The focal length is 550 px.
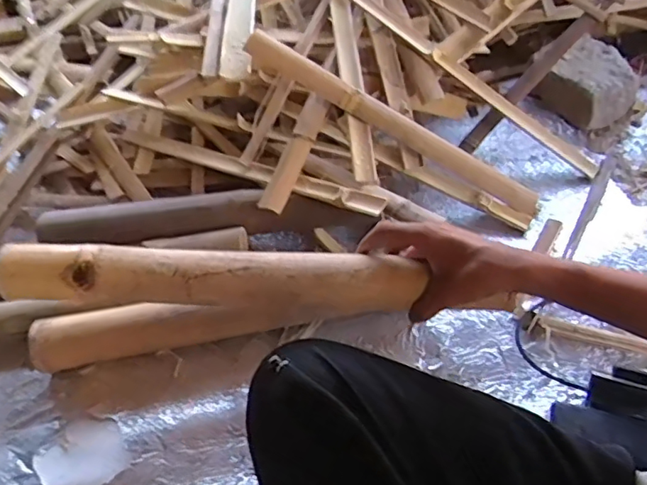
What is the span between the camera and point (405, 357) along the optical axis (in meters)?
0.733

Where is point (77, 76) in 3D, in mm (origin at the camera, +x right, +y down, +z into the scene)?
(-473, -320, 1092)

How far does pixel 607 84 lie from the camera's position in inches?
37.23

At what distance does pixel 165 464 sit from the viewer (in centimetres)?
68.1

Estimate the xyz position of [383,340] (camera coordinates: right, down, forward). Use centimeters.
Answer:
(8.2, 13.4, 74.8)

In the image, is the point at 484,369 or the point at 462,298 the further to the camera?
the point at 484,369

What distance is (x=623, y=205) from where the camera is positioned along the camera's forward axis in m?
0.846

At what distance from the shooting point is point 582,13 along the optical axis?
102.1 centimetres

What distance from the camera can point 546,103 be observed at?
102.2cm

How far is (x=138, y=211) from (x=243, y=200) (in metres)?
0.156

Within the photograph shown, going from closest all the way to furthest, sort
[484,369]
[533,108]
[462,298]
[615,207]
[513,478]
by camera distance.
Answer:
[513,478], [462,298], [484,369], [615,207], [533,108]

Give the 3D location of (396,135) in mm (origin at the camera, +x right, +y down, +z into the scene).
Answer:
(117, -169, 868)

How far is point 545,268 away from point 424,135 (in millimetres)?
413

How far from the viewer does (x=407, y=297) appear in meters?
0.563

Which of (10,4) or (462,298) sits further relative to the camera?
(10,4)

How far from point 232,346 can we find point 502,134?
0.612 meters

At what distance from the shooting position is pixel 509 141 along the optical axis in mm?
985

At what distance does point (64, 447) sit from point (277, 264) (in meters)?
0.386

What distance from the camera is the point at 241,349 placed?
0.777m

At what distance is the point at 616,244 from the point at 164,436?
2.242 ft

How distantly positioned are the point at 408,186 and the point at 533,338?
1.111 ft

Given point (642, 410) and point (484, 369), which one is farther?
point (484, 369)

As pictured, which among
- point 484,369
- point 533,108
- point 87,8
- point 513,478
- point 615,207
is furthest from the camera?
point 87,8
